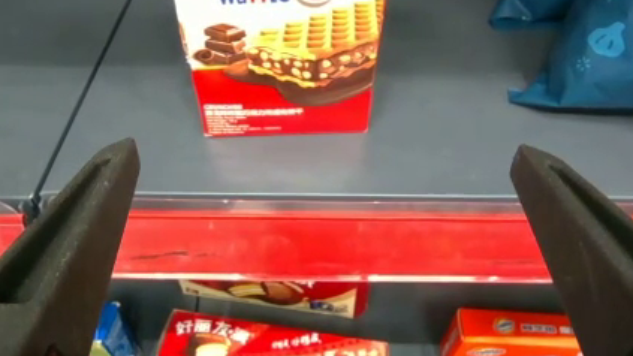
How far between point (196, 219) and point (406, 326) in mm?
445

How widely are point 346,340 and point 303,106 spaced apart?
310 mm

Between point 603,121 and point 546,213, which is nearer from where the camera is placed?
point 546,213

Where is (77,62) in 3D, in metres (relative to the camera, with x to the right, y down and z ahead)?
(-0.163, -0.078, 0.322)

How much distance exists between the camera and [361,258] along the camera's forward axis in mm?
255

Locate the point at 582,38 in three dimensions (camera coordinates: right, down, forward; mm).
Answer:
(141, -75, 268)

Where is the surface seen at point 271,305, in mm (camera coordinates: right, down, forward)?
(-60, 165, 628)

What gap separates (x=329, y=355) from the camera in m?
0.488

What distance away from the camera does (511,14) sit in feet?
1.167

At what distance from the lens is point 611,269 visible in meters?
0.086

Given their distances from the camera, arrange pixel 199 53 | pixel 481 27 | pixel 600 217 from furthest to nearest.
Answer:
pixel 481 27
pixel 199 53
pixel 600 217

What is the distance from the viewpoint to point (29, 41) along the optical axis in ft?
1.104

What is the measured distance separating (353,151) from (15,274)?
0.685 ft

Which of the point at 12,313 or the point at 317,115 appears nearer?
the point at 12,313

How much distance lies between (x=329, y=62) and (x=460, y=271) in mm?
127

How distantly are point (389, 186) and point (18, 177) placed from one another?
19.8 centimetres

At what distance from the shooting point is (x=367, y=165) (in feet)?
0.872

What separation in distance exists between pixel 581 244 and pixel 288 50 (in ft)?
0.567

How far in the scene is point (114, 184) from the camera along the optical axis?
0.101 metres

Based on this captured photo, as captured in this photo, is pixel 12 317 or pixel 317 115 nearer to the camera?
pixel 12 317

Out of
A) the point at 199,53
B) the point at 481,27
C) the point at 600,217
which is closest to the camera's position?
the point at 600,217

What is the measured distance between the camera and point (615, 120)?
0.964ft

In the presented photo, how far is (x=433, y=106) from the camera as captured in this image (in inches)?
11.78
